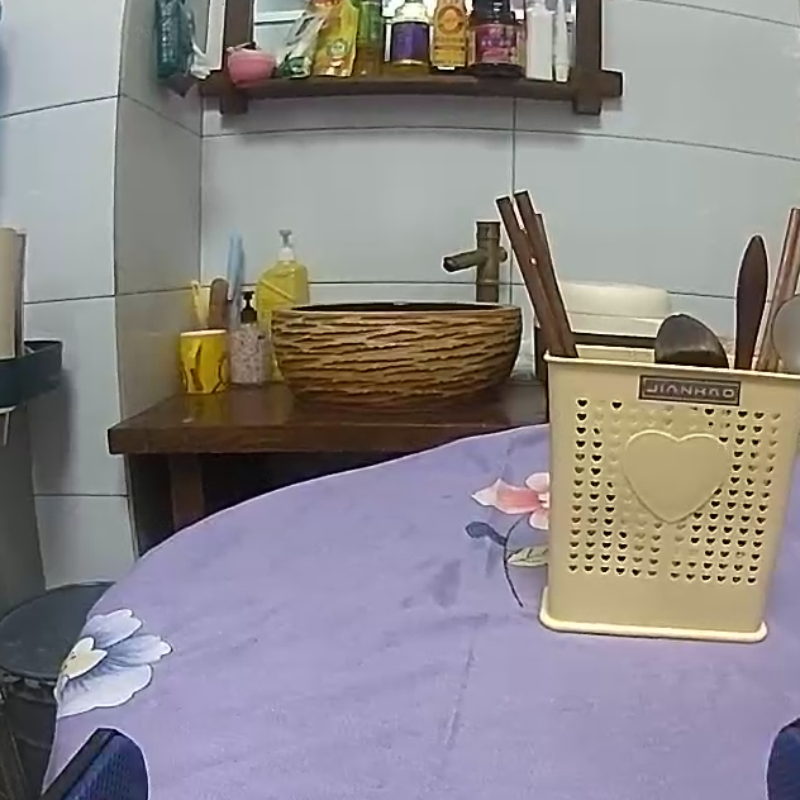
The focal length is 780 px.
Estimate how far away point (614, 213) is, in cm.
138.3
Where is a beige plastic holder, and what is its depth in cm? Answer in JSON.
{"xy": [668, 462], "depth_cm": 39.7}
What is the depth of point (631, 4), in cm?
125.5
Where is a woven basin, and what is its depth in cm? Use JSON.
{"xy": [338, 353], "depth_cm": 103.5}
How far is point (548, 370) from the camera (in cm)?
39.4
